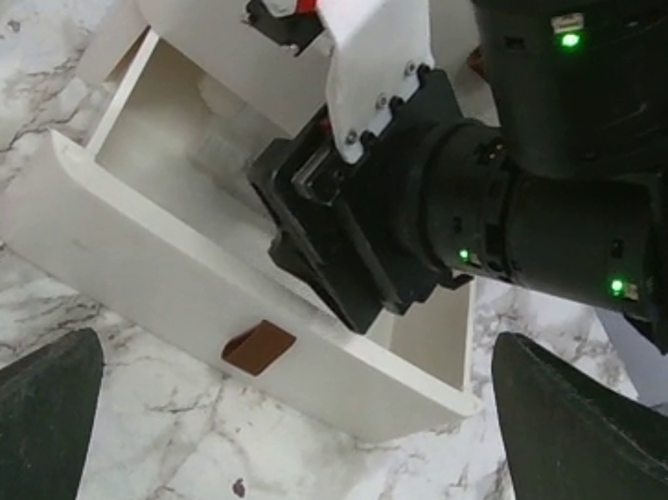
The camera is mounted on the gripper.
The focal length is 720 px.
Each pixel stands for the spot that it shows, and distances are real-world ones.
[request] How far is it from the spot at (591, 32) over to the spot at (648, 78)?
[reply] 21 mm.
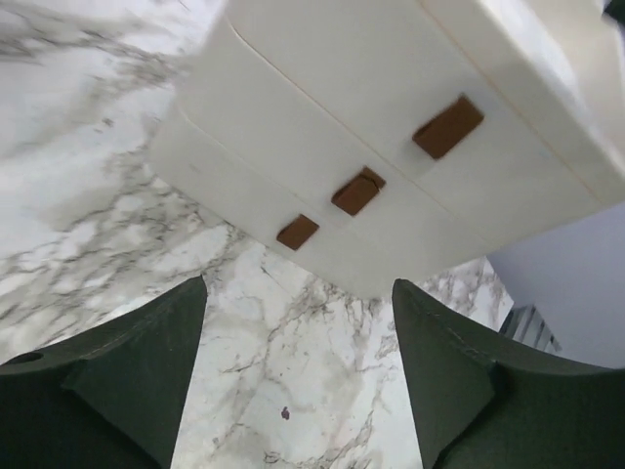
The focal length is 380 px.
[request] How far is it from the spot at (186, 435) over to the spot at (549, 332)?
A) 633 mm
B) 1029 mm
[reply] A) 633 mm
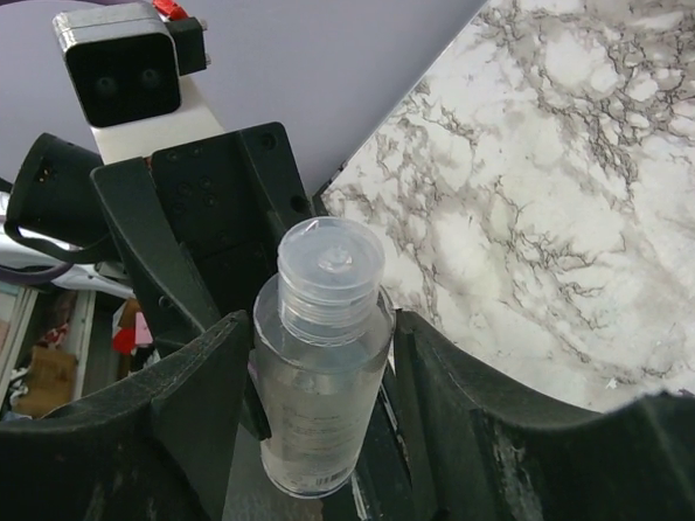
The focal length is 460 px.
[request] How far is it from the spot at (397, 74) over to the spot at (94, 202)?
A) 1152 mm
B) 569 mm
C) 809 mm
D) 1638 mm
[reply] B) 569 mm
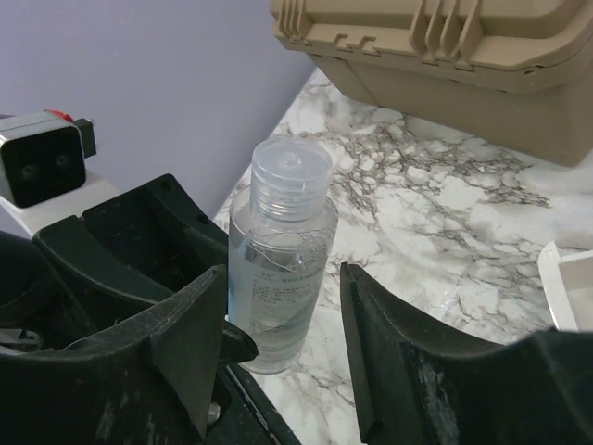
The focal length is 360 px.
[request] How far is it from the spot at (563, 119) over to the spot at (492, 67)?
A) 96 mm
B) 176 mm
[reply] A) 96 mm
